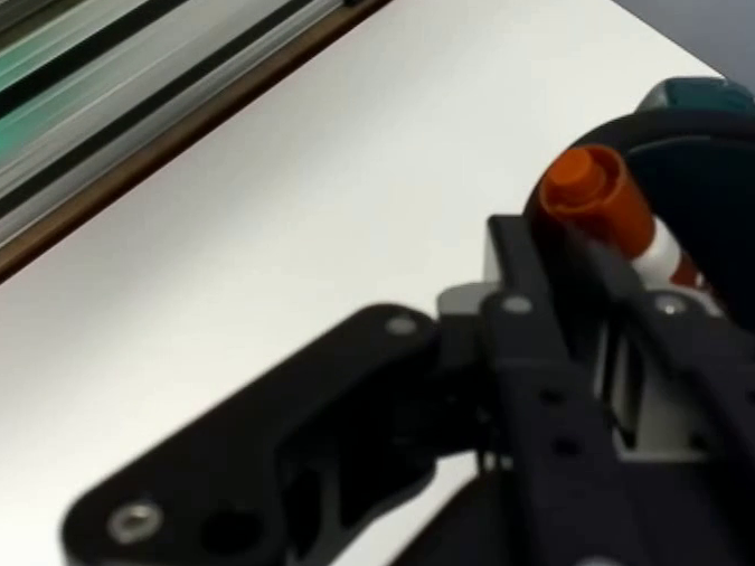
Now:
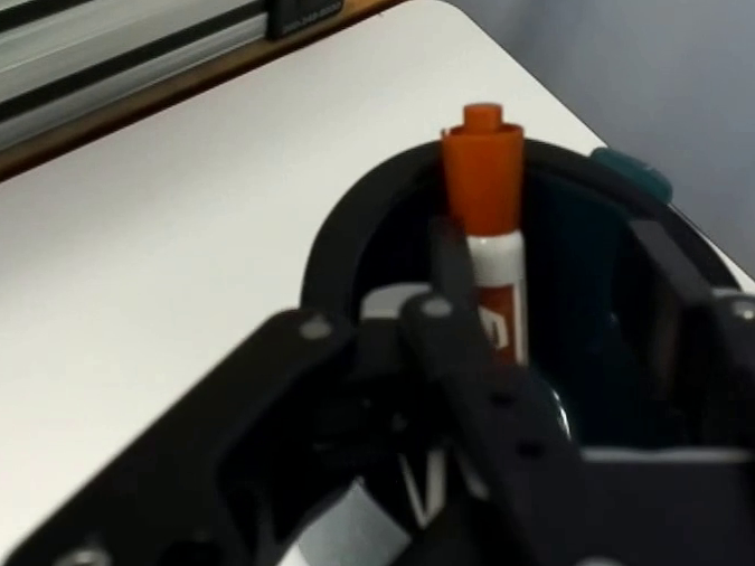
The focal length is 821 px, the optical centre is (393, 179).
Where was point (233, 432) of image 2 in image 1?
on the gripper
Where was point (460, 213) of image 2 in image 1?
moved
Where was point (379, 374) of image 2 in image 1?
on the gripper
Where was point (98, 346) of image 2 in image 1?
[256, 326]
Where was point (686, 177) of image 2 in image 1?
[747, 56]
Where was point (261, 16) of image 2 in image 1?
out of view
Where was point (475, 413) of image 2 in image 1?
on the gripper
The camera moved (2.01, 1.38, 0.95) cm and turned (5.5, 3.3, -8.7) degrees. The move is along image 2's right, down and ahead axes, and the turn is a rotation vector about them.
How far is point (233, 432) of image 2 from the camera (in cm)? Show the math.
Same point in image 1: it moves with the camera, so can't triangulate
Estimated depth ≈ 9.7 cm
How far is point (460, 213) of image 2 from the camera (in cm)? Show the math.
Same point in image 1: it moved, so can't triangulate
Estimated depth ≈ 18.5 cm
